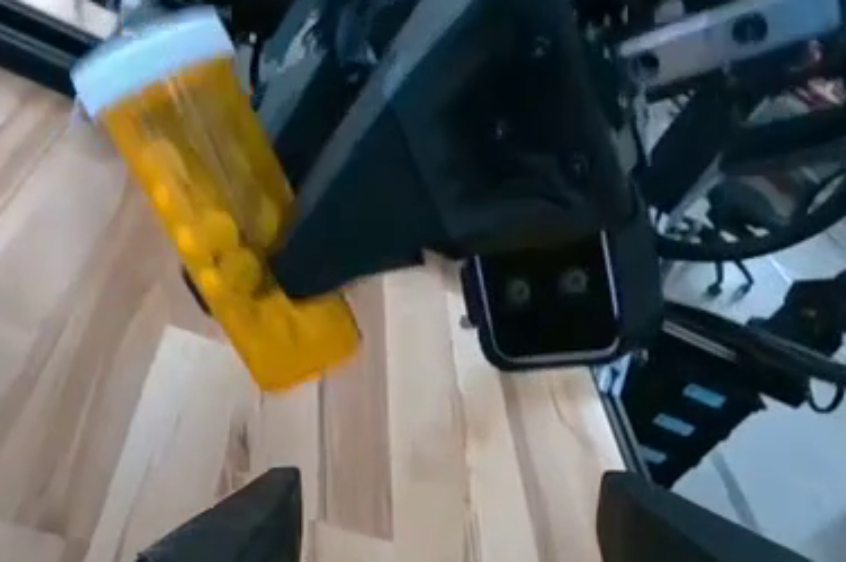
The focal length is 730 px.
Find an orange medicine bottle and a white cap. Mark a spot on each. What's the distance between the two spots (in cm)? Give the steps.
Orange medicine bottle: at (156, 84), depth: about 11.4 cm
White cap: at (181, 39), depth: about 11.4 cm
Offset across the image: about 0.8 cm
Depth offset = 11.4 - 11.4 = 0.0 cm
Straight-line distance = sqrt(offset across the image^2 + depth offset^2) = sqrt(0.8^2 + 0.0^2) = 0.8 cm
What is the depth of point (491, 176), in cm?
15.7
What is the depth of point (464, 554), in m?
0.368
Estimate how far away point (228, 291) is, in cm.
13.0
